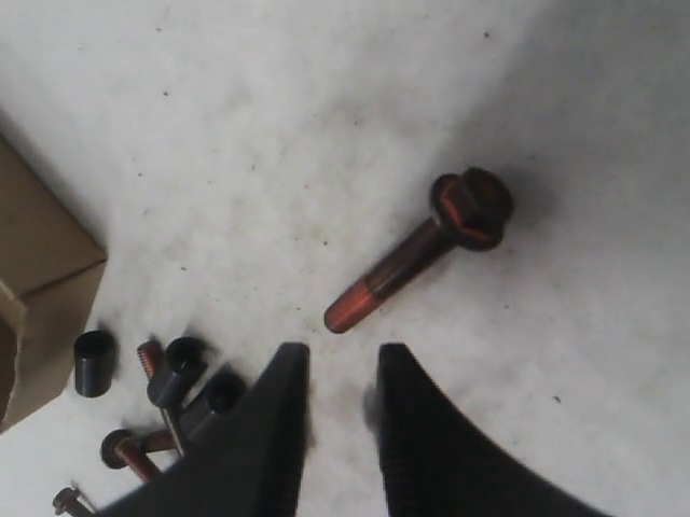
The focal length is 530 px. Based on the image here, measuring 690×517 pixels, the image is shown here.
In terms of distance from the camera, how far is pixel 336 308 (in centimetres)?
16.7

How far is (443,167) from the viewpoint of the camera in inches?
5.25

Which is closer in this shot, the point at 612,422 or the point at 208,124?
the point at 612,422

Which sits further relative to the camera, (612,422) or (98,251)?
(98,251)

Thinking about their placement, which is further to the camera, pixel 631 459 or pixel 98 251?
pixel 98 251

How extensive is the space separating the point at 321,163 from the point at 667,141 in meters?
0.086

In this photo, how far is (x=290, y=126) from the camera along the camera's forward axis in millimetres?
156

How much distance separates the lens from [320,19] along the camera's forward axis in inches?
5.40

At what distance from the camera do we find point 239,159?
172mm

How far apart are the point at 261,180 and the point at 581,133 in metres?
0.096

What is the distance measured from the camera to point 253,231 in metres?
0.181

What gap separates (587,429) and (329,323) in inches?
3.09

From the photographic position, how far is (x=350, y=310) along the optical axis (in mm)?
162

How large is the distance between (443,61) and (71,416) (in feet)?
1.082

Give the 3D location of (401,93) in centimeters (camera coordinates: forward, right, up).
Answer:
(13.2, 1.4, 3.6)

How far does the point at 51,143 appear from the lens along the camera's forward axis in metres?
0.231

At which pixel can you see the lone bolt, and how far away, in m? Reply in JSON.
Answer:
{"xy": [418, 253], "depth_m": 0.138}

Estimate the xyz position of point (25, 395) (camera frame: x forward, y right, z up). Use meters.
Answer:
(0.288, -0.173, -0.087)
